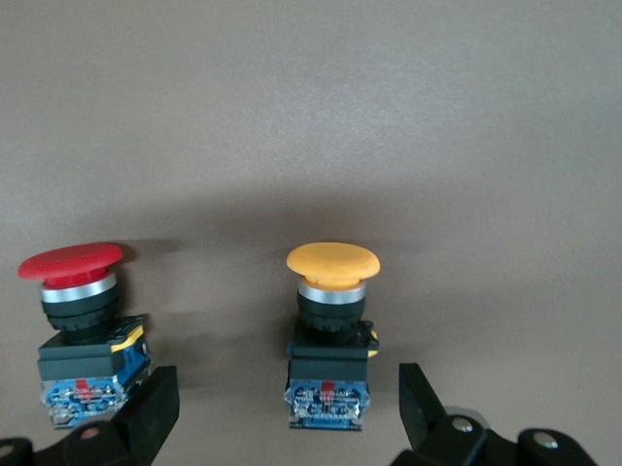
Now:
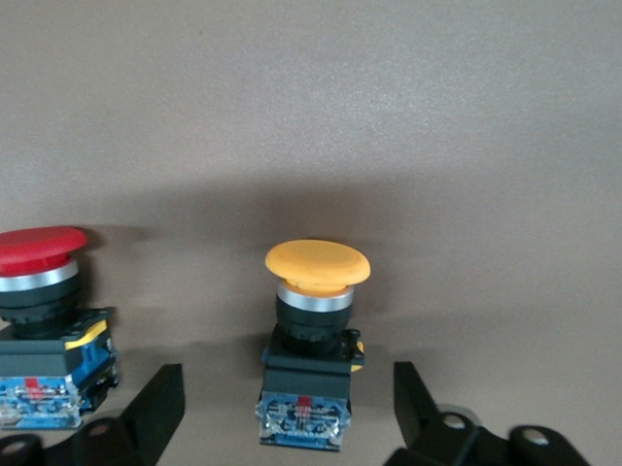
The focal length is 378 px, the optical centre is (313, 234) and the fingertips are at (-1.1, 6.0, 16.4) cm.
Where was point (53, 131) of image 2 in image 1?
[88, 158]
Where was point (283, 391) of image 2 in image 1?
[308, 378]
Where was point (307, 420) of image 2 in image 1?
[331, 403]
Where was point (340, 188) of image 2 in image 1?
[348, 195]
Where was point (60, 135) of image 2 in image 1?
[94, 161]
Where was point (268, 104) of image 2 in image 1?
[280, 124]
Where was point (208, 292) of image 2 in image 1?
[234, 294]
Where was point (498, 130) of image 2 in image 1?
[484, 136]
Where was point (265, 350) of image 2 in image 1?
[290, 343]
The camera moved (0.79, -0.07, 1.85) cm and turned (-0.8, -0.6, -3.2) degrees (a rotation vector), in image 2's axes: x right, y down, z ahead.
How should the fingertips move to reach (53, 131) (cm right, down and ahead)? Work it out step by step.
Match in image 1: (88, 158)
Lens distortion: small
With the camera's turn undone = (88, 158) rotated by (0.8, 0.6, 3.2) degrees = (97, 141)
Shift in x = 97 - 53 = 44 px
Pixels from centre = 97 - 313 = -216 px
Depth = (focal length * move right - pixels from centre * move ahead) / shift = (378 * 0.79 - (-216) * 1.85) / 44 = (298.62 - (-399.6)) / 44 = 698.22 / 44 = 15.9 cm
Right of the camera: about -11.1 cm
Down from the camera: about -4.4 cm
Offset = (right, down, depth) - fingertips = (-11.1, -4.4, 15.9) - (-1.1, 6.0, 16.4) = (-10.0, -10.4, -0.5) cm
Is that point where the fingertips would close? no
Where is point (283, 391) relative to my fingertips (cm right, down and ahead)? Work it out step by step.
Match in image 1: (308, 378)
Lens distortion: small
With the camera's turn undone = (308, 378) rotated by (0.8, 0.6, 3.2) degrees = (304, 372)
Shift in x = 304 - 283 = 21 px
Pixels from centre = 304 - 313 = -9 px
Depth = (focal length * move right - pixels from centre * move ahead) / shift = (378 * 0.79 - (-9) * 1.85) / 21 = (298.62 - (-16.65)) / 21 = 315.27 / 21 = 15.0 cm
Right of the camera = (x - centre x) * depth / focal length = (283 - 313) * 15.0 / 378 = -1.2 cm
Down from the camera = (y - centre y) * depth / focal length = (391 - 234) * 15.0 / 378 = 6.2 cm
Offset = (right, down, depth) - fingertips = (-1.2, 6.2, 15.0) - (-1.1, 6.0, 16.4) = (-0.1, 0.2, -1.4) cm
Is that point where the fingertips would close? yes
